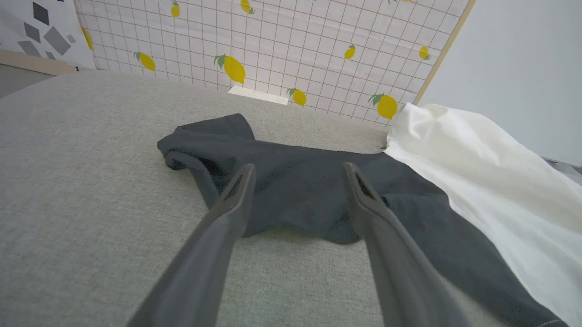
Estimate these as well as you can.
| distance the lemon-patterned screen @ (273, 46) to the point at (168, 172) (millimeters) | 704 |
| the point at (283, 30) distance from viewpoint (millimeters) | 742 |
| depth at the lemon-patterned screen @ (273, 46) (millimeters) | 776 |
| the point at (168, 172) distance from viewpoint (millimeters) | 199 |
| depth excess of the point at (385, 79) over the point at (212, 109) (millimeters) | 492 |
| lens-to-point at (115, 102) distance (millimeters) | 282 |
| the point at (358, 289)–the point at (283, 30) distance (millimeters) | 785 |
